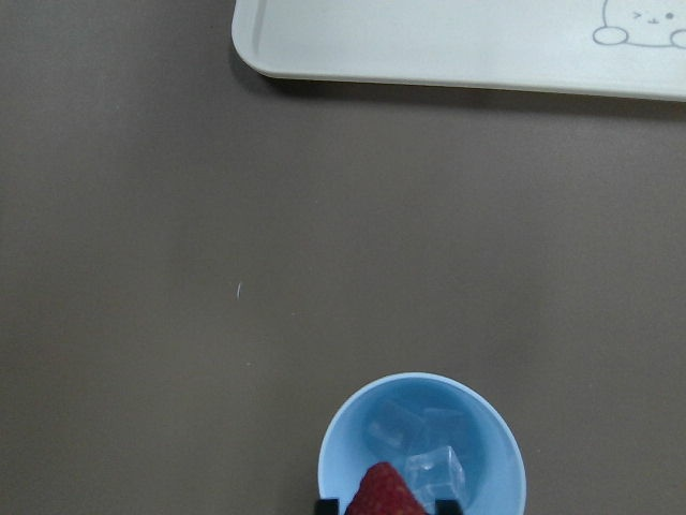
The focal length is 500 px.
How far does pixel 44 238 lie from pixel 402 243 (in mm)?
232

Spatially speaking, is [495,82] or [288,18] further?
[288,18]

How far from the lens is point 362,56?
0.307 meters

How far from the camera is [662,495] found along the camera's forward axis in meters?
0.244

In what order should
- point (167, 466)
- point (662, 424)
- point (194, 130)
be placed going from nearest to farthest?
point (662, 424) → point (167, 466) → point (194, 130)

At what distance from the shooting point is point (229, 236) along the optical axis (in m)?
0.302

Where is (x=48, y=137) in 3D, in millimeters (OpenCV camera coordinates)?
(-201, -80, 336)

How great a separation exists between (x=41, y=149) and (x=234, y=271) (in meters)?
0.165

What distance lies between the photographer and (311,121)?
1.007 feet

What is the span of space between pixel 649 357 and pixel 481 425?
10.6cm

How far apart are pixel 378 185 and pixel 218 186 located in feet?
0.330

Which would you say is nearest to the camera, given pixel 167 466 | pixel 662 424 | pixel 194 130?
pixel 662 424

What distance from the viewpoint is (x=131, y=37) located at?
1.114 ft

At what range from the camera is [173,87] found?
32.7 centimetres

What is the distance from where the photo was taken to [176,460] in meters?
0.284

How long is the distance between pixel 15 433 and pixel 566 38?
0.407m

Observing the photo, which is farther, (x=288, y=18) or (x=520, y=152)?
(x=288, y=18)

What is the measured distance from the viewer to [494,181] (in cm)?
28.3

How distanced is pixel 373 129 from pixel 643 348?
190 mm

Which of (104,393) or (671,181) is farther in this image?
(104,393)

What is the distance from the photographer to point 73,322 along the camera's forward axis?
30.9 cm

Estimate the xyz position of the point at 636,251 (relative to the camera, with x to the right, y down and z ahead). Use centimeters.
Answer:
(15.6, -0.2, 26.5)

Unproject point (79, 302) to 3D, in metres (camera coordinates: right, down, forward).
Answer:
(-0.166, 0.029, 0.310)
